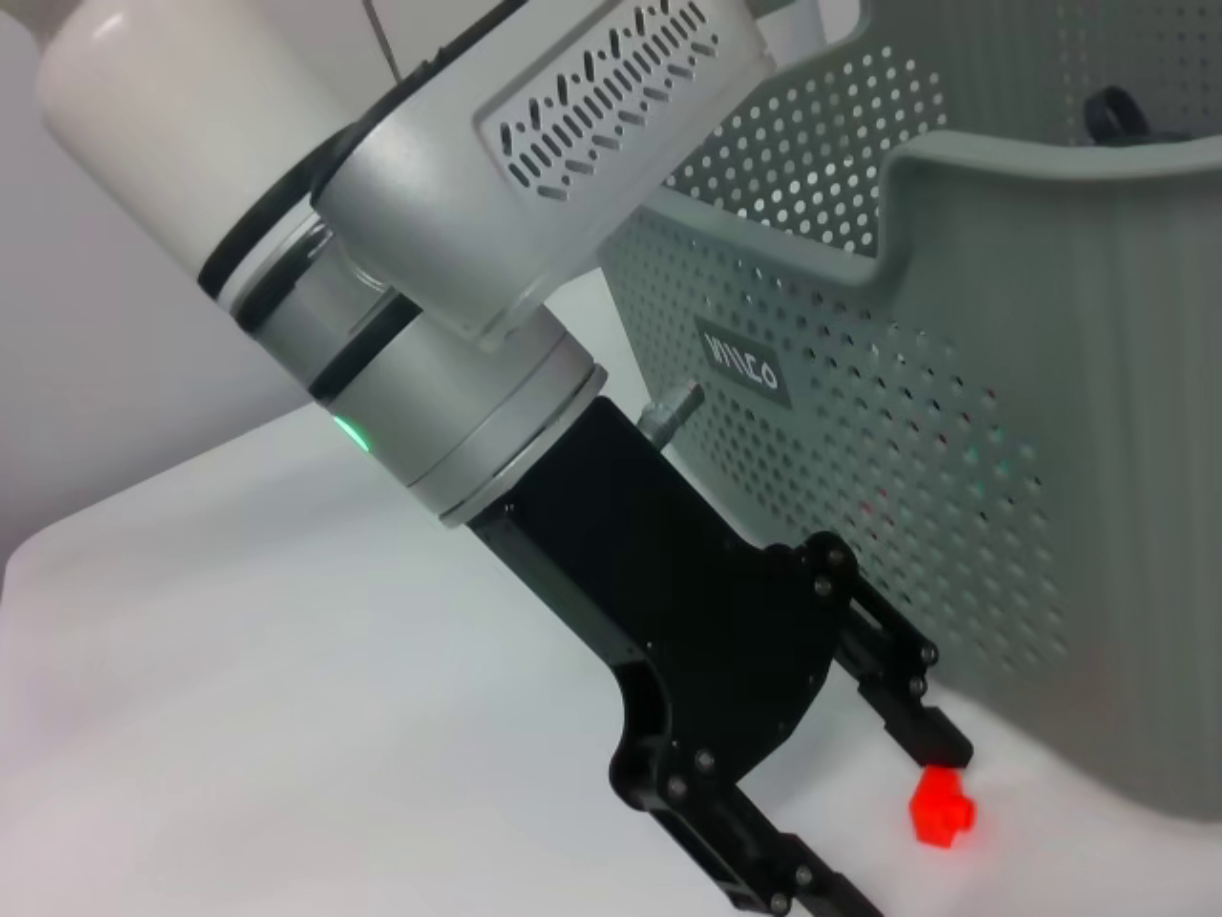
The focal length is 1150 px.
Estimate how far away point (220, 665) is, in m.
0.513
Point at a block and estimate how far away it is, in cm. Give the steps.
Pixel: (938, 809)
Edge pixels: (943, 768), (943, 847)
Apparent size = 847 - 768 = 79 px
Physical size ≈ 2.1 cm
Distance = focal length × physical size / apparent size = 1150 × 2.1 / 79 = 30.6 cm
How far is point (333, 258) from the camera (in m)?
0.234
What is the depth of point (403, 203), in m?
0.211
